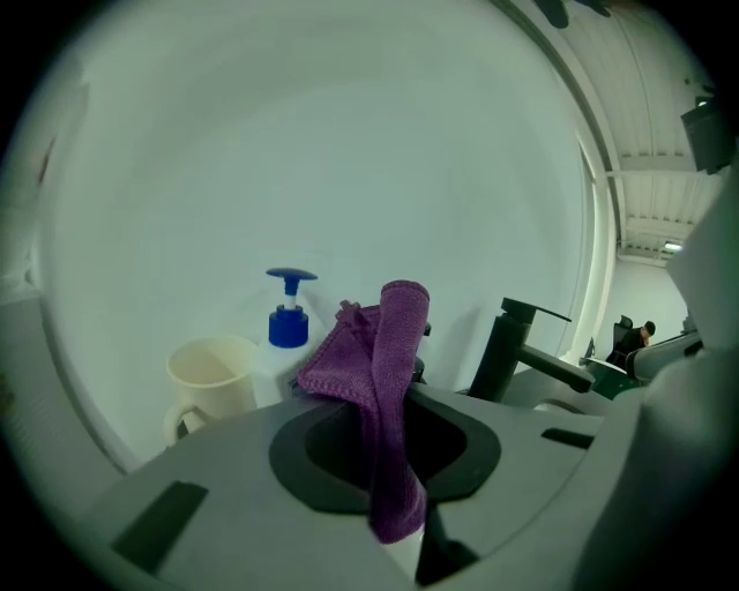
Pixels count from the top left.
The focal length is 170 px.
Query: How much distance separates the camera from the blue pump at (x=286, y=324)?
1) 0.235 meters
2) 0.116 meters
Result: 2)
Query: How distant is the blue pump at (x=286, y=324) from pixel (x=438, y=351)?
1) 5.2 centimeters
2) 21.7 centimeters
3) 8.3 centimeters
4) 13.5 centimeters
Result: 2)
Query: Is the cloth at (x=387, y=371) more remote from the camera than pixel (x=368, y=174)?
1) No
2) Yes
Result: 1)
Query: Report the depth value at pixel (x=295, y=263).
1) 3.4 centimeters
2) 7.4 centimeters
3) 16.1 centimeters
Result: 3)
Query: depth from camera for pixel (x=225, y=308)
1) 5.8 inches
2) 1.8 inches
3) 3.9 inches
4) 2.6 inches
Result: 1)
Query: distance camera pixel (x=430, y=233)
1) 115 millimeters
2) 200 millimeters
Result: 2)
